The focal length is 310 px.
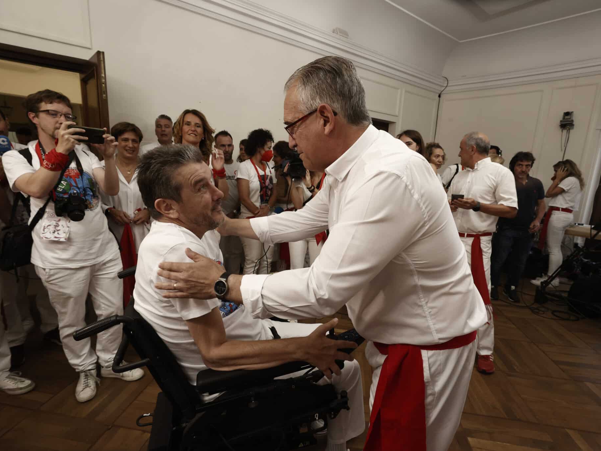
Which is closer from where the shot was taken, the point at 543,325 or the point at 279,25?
the point at 543,325

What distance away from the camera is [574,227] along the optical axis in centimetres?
378

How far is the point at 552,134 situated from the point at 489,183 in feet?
13.6

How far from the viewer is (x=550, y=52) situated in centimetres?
511

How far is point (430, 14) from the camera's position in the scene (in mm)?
4792

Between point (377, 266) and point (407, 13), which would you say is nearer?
point (377, 266)

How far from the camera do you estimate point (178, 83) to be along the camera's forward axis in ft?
11.0

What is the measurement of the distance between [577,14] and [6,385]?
25.9 feet

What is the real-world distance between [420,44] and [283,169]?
427 cm

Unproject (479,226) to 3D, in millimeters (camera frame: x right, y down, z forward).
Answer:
(1442, 10, 2439)

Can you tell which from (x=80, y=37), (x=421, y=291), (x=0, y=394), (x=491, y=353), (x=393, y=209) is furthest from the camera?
(x=80, y=37)

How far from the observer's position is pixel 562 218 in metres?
4.09

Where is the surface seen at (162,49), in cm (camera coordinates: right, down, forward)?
(-142, -182, 319)

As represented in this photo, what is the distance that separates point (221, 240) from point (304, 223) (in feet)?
7.46

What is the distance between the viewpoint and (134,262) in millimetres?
2411

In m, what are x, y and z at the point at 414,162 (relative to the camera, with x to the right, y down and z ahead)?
(0.32, -0.18, 0.85)

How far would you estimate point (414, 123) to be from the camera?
621cm

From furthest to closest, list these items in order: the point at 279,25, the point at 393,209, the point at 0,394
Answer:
the point at 279,25, the point at 0,394, the point at 393,209

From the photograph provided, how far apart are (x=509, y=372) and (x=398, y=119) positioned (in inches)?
188

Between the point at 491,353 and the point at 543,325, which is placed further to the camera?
the point at 543,325

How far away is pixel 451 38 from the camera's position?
18.6ft

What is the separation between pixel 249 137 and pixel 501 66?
5382mm

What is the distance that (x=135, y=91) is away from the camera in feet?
10.2
